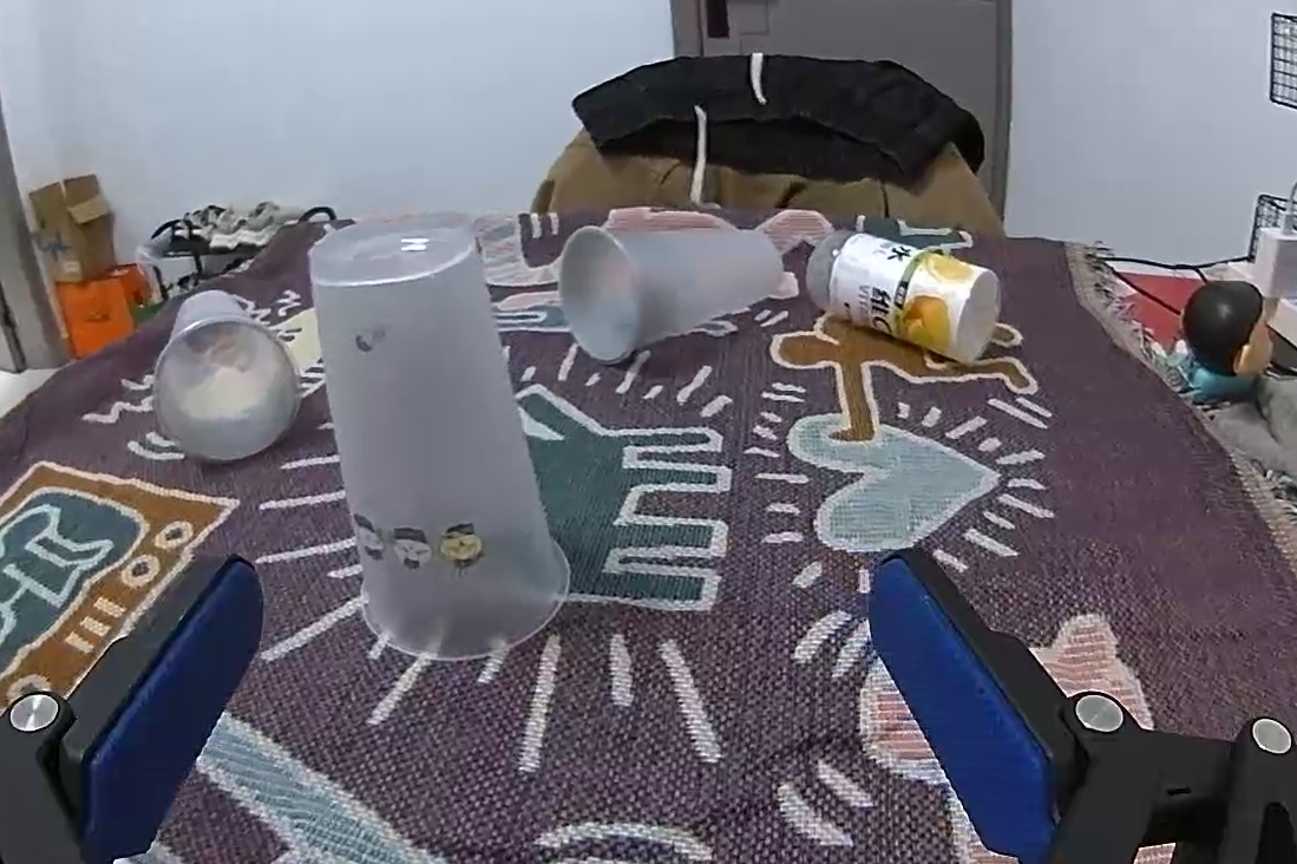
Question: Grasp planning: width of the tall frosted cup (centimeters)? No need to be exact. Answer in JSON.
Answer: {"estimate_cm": 6}

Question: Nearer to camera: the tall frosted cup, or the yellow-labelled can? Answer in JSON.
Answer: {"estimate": "tall frosted cup"}

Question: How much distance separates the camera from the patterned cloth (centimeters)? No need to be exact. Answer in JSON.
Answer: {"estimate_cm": 23}

